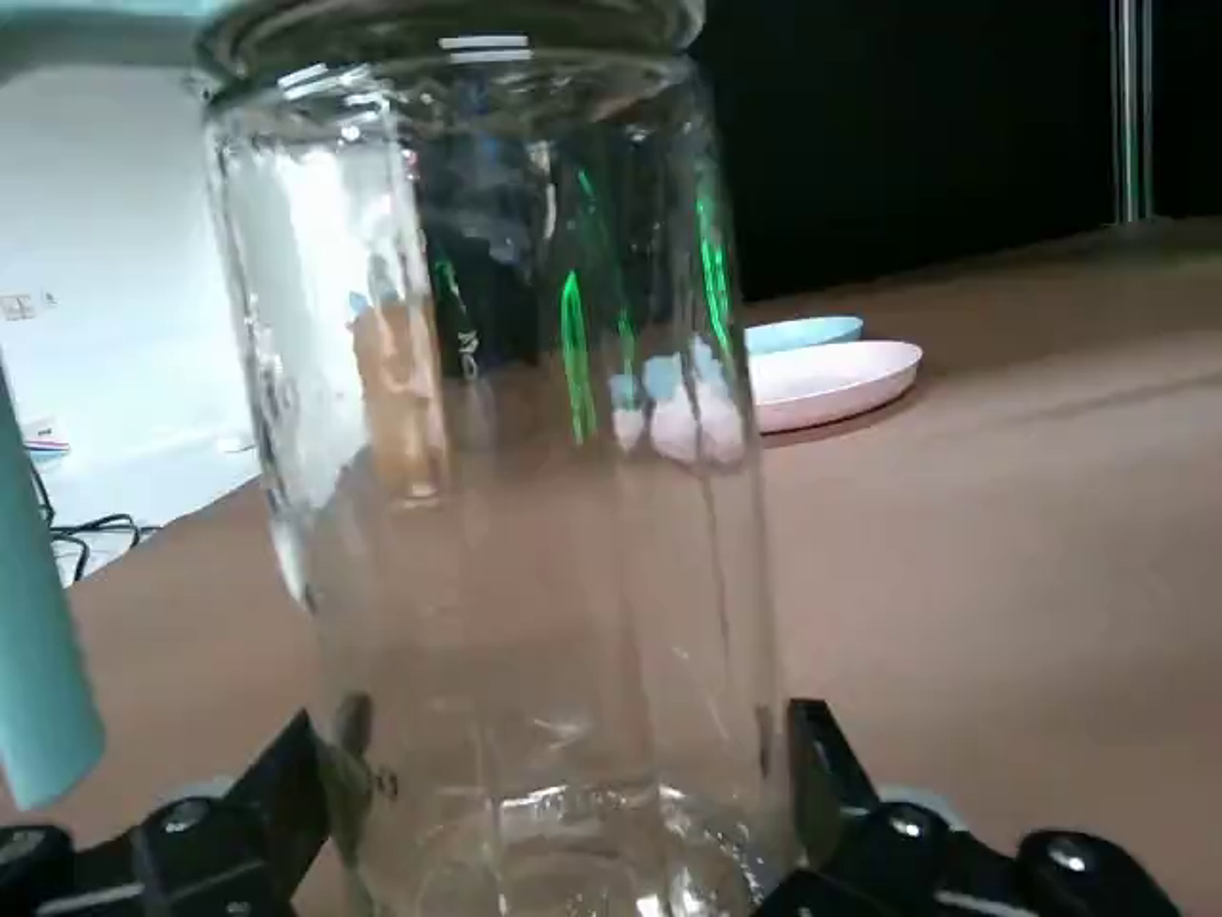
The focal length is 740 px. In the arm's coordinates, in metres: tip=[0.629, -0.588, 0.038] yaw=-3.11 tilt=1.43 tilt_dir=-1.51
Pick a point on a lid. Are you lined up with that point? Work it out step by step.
Lid: pixel (260, 37)
Where the gripper would land if it went straight down: (615, 850)
Offset right in the image: about 0.001 m
Offset up in the image: about -0.060 m (as if seen from straight overhead; perspective puts the point's pixel above the landing spot)
Image right, in the arm's axes = (cos(yaw), sin(yaw)) = (cos(-3.11), sin(-3.11)) = (-1.000, -0.032)
Image up, in the arm's axes = (-sin(yaw), cos(yaw)) = (0.032, -1.000)
Move = offset right * image right + offset up * image up = 0.001 * (-1.000, -0.032) + (-0.060) * (0.032, -1.000) = (-0.003, 0.060) m
New position = tip + move = (0.629, -0.588) + (-0.003, 0.060) = (0.626, -0.528) m
Distance to move = sqrt((-0.003)^2 + 0.060^2) = 0.060 m
Lined up (within 0.02 m)? 0.060 >= 0.02, so no
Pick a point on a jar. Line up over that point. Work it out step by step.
Jar: pixel (468, 195)
Where the gripper would land if it went straight down: (615, 850)
Offset right in the image: about 0.015 m (as if seen from straight overhead; perspective puts the point's pixel left of the landing spot)
Offset up in the image: about -0.051 m (as if seen from straight overhead; perspective puts the point's pixel above the landing spot)
Image right, in the arm's axes = (cos(yaw), sin(yaw)) = (cos(-3.11), sin(-3.11)) = (-1.000, -0.032)
Image up, in the arm's axes = (-sin(yaw), cos(yaw)) = (0.032, -1.000)
Move = offset right * image right + offset up * image up = 0.015 * (-1.000, -0.032) + (-0.051) * (0.032, -1.000) = (-0.017, 0.051) m
New position = tip + move = (0.629, -0.588) + (-0.017, 0.051) = (0.612, -0.537) m
Distance to move = sqrt((-0.017)^2 + 0.051^2) = 0.054 m
Already lined up (within 0.02 m)? 0.054 >= 0.02, so no
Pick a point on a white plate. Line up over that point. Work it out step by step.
White plate: pixel (812, 377)
Where the gripper would land if it went straight down: (615, 850)
Offset right in the image: about 0.149 m
Offset up in the image: about 0.415 m
Image right, in the arm's axes = (cos(yaw), sin(yaw)) = (cos(-3.11), sin(-3.11)) = (-1.000, -0.032)
Image up, in the arm's axes = (-sin(yaw), cos(yaw)) = (0.032, -1.000)
Move = offset right * image right + offset up * image up = 0.149 * (-1.000, -0.032) + 0.415 * (0.032, -1.000) = (-0.136, -0.420) m
New position = tip + move = (0.629, -0.588) + (-0.136, -0.420) = (0.493, -1.008) m
Distance to move = sqrt((-0.136)^2 + (-0.420)^2) = 0.441 m
Already lined up (within 0.02 m)? 0.441 >= 0.02, so no
